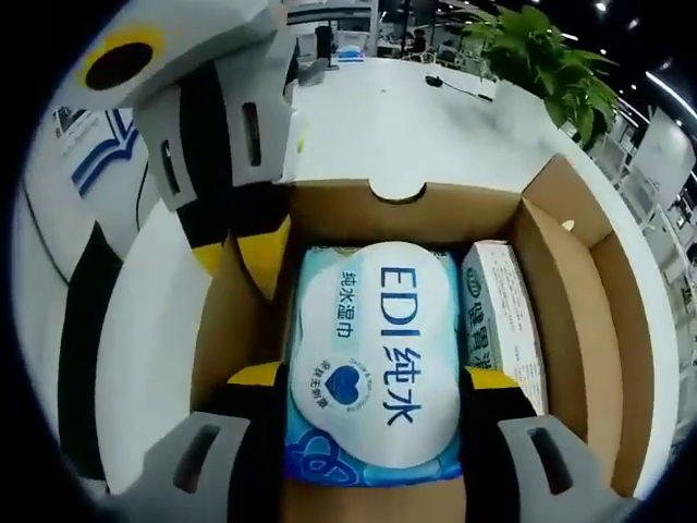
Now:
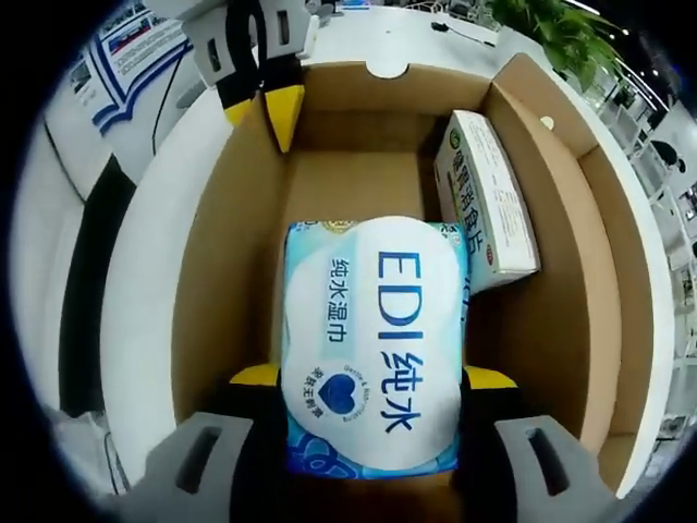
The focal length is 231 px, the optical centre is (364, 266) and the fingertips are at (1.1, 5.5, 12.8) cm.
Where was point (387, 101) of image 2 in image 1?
[397, 225]
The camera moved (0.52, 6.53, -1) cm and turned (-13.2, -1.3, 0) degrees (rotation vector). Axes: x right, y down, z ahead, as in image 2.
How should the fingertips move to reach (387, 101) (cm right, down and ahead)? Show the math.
Match in image 1: (397, 225)
Lens distortion: too large to triangulate
Estimated depth ≈ 13.4 cm
Right of the camera ≈ 1.6 cm
Down from the camera ≈ -11.8 cm
From the fingertips = (right, down, depth) − fingertips = (1.6, -11.8, 13.4) − (1.1, 5.5, 12.8) = (0.5, -17.3, 0.6) cm
Is that point where the fingertips would close? no
